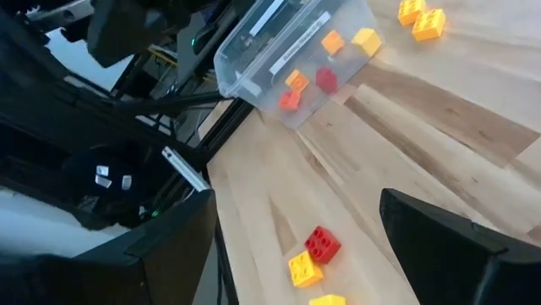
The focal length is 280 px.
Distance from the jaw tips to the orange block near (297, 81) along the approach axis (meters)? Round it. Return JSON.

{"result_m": 0.35}

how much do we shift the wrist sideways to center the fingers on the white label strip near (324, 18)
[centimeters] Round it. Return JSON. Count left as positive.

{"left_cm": -5}

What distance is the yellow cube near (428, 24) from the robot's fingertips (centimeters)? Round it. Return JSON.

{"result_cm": 37}

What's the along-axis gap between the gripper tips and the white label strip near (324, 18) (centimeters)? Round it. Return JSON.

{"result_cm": 31}

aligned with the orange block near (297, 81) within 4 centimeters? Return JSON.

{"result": true}

